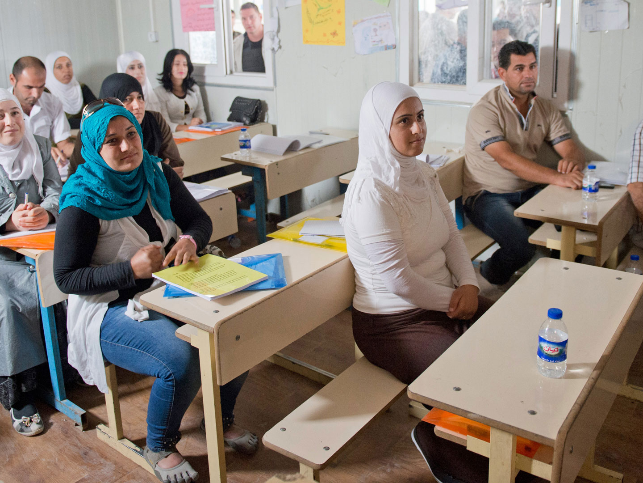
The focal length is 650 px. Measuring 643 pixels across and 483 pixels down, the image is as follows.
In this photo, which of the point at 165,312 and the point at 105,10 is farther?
the point at 105,10

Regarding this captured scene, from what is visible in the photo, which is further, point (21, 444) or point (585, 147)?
point (585, 147)

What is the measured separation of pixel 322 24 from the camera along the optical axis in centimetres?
405

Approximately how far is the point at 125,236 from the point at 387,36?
91.6 inches

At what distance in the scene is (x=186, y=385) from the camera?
1.91 m

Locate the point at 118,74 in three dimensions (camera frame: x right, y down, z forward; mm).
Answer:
(-975, -801, 3114)

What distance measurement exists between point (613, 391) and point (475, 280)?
61 cm

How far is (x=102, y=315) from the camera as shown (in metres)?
2.01

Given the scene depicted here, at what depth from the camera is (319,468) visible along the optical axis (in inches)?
62.1

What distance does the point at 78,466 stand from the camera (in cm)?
217

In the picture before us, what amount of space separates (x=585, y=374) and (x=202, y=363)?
3.14 ft

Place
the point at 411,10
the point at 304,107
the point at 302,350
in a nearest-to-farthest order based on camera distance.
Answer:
the point at 302,350, the point at 411,10, the point at 304,107

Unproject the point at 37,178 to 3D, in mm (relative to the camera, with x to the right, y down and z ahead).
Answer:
(-1134, -251, 2584)

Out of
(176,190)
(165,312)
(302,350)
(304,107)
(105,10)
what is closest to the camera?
(165,312)

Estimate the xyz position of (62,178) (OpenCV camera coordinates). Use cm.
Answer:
(-134, -33, 335)

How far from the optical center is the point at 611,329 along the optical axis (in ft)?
5.28

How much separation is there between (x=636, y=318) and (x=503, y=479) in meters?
0.65

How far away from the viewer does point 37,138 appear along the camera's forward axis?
2.68 m

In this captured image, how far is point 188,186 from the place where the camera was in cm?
304

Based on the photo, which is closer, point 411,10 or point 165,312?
point 165,312

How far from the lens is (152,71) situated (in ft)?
17.0

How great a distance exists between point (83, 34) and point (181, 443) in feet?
12.9

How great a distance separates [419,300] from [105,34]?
4297 millimetres
